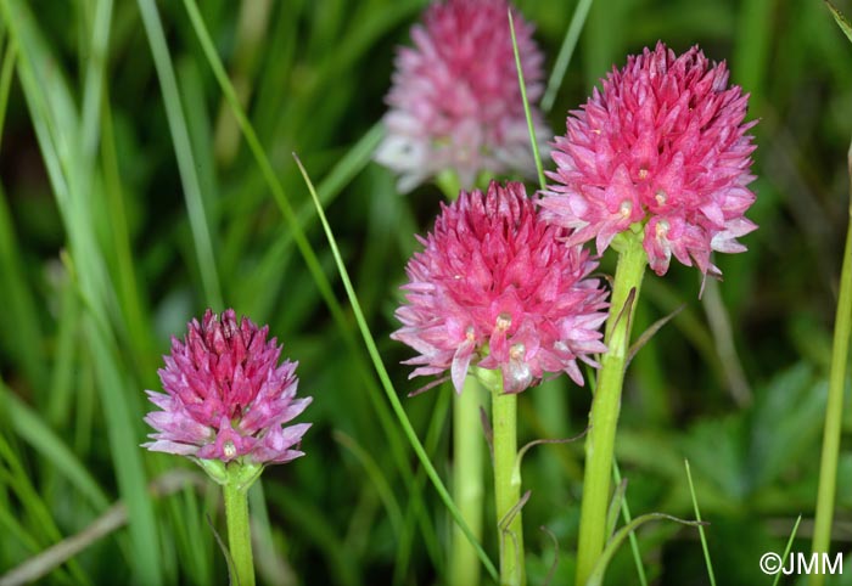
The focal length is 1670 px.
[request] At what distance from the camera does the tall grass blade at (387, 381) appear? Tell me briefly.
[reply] The camera is 183mm from the tall grass blade at (387, 381).
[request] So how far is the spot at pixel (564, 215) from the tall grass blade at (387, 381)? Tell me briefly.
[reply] 27mm or so.
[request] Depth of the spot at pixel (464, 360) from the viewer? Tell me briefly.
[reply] Looks like 176mm.
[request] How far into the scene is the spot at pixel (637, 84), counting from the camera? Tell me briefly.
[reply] Maybe 171mm.
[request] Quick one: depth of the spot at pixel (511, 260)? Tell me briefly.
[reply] I'd say 175mm.
